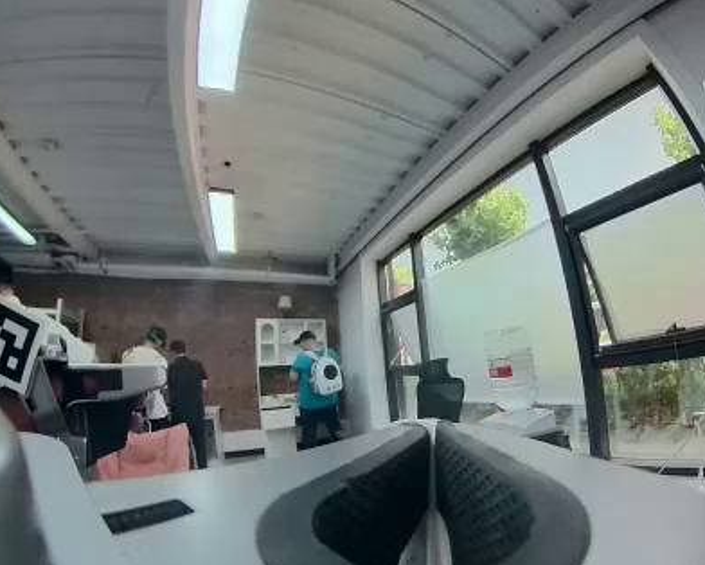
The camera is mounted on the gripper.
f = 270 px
- What distance separates the surface at (x=484, y=304) from the camera in m?
- 2.23 m
- What distance separates the surface at (x=407, y=411) from the camera in m?
- 3.64 m
- What distance separates the surface at (x=497, y=211) from the camera in m?
- 2.14 m
- What distance separates the surface at (x=410, y=56) from the camera in m?
- 1.50 m
